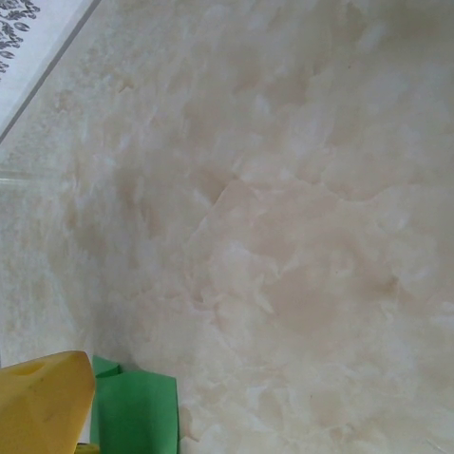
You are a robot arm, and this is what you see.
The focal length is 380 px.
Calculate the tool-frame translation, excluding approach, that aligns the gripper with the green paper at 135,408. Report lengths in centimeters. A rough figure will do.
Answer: left by 13 cm, down by 23 cm
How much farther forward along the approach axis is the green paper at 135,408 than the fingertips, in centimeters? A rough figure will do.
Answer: approx. 17 cm
